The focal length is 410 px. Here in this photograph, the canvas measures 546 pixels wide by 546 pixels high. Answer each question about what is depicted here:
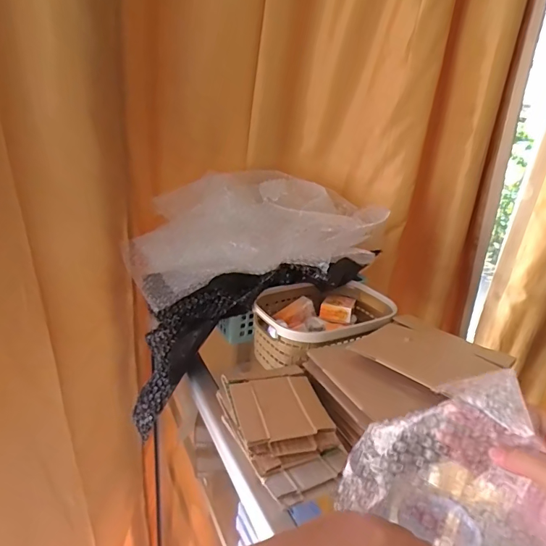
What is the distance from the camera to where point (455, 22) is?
759mm

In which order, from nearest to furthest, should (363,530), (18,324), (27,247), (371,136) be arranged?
(363,530)
(27,247)
(18,324)
(371,136)

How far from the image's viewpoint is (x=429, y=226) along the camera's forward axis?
36.48 inches

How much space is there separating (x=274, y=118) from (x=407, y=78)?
0.840 ft

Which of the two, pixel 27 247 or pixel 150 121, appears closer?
pixel 27 247

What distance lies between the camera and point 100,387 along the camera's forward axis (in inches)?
30.43

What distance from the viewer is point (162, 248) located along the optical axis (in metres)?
0.729

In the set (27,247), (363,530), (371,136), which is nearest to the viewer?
(363,530)

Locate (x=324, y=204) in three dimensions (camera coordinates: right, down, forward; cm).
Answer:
(10.5, -13.9, 83.9)

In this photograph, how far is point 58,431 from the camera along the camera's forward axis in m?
0.747

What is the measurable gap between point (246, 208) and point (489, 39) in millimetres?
522

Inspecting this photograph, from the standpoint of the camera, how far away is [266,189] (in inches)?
32.42

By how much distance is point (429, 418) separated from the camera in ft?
1.060

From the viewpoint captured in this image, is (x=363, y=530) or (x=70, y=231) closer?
(x=363, y=530)

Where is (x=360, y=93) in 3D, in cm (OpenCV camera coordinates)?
(17.0, -34.7, 79.9)

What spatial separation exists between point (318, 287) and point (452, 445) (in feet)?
1.336

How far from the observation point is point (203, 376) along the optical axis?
24.22 inches

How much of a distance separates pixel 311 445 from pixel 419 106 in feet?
2.124

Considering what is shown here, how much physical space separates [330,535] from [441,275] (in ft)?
2.325

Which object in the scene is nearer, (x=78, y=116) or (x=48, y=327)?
(x=78, y=116)

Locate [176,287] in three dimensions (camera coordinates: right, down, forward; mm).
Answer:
(-158, 23, 676)

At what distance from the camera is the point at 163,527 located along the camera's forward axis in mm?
1052

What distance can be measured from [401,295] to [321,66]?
54.0 centimetres
